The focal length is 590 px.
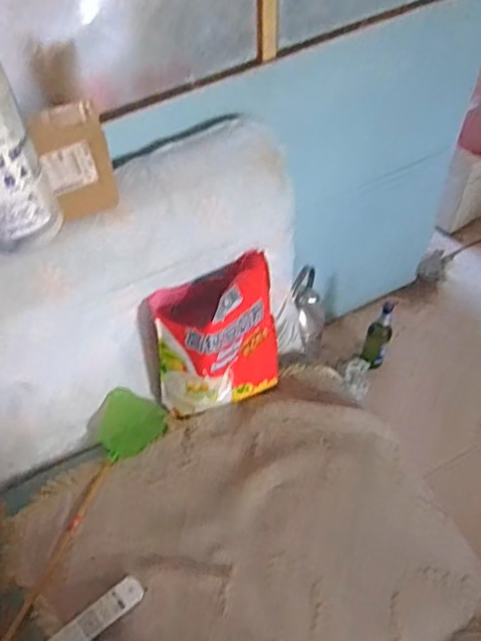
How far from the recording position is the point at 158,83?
45.39 inches

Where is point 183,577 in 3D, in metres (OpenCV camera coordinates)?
(-0.102, 0.463, 1.012)

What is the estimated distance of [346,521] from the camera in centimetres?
110.1

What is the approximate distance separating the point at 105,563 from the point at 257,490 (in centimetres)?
32.1

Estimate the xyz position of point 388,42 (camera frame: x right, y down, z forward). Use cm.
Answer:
(32.8, -61.8, 140.3)

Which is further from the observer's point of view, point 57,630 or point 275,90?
point 275,90

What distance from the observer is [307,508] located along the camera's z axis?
1.12 metres

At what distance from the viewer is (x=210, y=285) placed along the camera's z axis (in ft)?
3.81

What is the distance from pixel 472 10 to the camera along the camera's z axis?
145.3cm

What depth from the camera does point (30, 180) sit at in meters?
0.44

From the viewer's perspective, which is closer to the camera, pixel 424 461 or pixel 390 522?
pixel 390 522

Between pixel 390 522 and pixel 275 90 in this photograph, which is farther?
pixel 275 90

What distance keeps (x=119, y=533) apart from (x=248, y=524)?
0.807 ft

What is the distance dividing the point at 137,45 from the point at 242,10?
21.0cm

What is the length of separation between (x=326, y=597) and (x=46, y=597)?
50.4 centimetres

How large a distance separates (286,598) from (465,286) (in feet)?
4.81

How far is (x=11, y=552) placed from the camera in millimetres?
1050

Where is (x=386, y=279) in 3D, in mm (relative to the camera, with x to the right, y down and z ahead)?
(491, -133, 2045)

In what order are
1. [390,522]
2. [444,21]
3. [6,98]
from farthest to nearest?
[444,21], [390,522], [6,98]

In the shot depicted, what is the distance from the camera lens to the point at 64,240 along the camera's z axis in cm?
99.1

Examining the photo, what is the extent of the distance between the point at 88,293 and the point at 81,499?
0.41 m

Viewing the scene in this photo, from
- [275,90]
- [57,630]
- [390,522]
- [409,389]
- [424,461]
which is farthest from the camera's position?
[409,389]

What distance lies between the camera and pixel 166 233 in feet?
3.45
